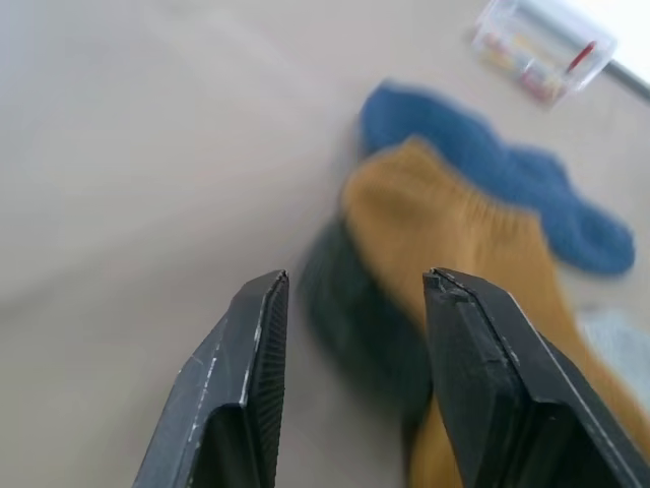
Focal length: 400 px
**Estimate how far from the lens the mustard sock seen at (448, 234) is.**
13.4 cm

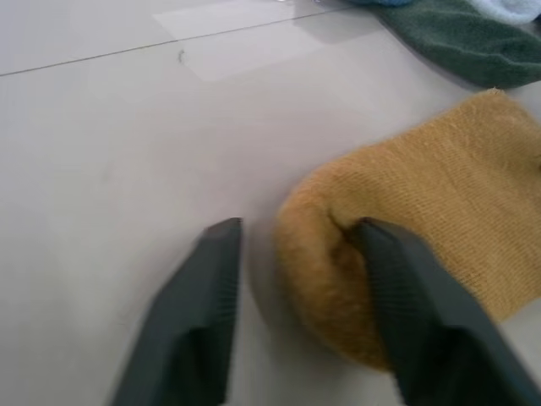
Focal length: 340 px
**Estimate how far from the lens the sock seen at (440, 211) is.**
11.8 cm

